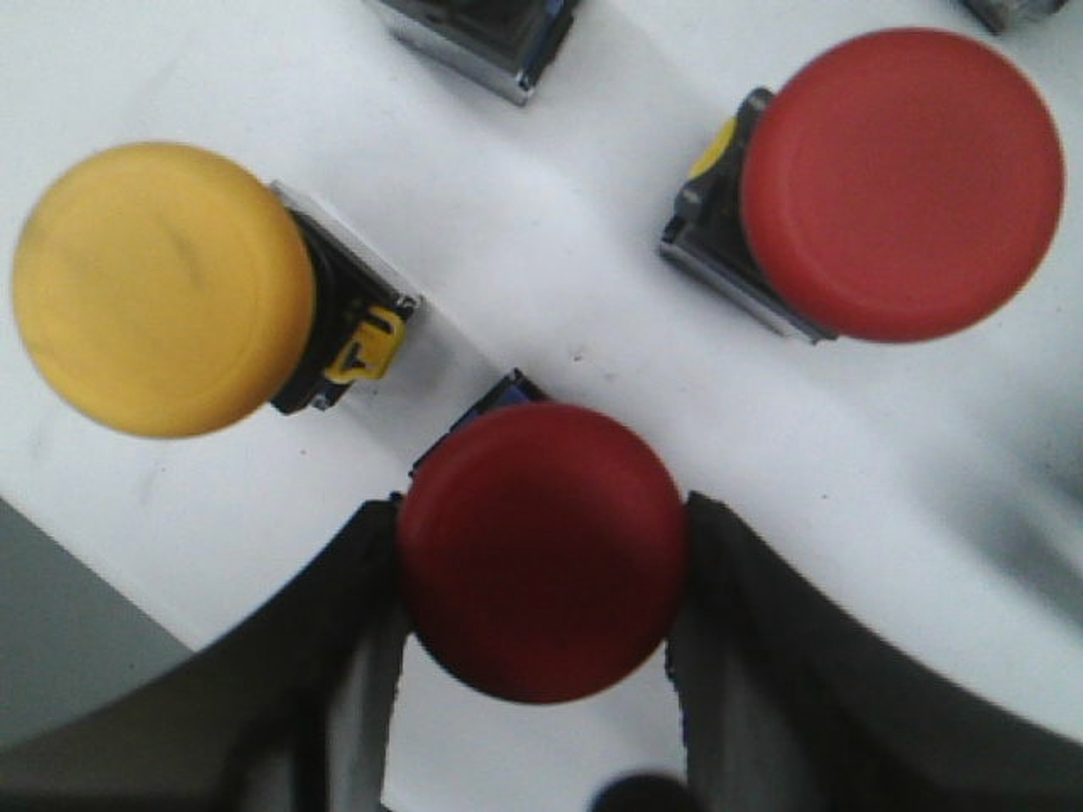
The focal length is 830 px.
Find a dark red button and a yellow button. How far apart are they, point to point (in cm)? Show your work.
Dark red button: pixel (542, 550), depth ≈ 10.7 cm
Yellow button: pixel (161, 288), depth ≈ 10.6 cm
Difference in the image plane ≈ 5.9 cm
Depth difference = 10.7 - 10.6 = 0.1 cm
Distance = √(difference in the image plane² + depth difference²) = √(5.9² + 0.1²) = 5.9 cm
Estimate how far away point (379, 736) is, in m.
0.104
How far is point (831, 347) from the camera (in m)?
0.176
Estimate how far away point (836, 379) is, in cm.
17.6
